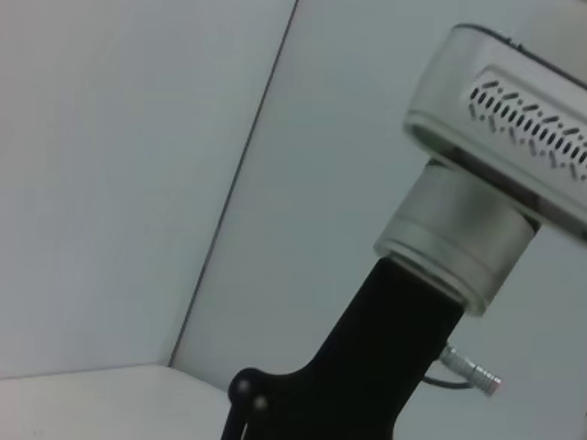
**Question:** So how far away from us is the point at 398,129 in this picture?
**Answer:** That's 883 millimeters.

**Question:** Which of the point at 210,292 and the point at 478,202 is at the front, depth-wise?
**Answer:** Going with the point at 478,202.

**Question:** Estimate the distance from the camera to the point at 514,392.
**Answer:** I'd estimate 838 millimeters.

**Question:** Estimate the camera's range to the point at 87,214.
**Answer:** Maybe 735 millimeters.

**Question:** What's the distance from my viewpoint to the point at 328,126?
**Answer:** The point at 328,126 sits about 906 millimeters away.

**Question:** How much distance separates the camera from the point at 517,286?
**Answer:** The camera is 841 millimeters from the point at 517,286.

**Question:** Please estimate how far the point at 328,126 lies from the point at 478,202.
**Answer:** 516 millimeters or so.

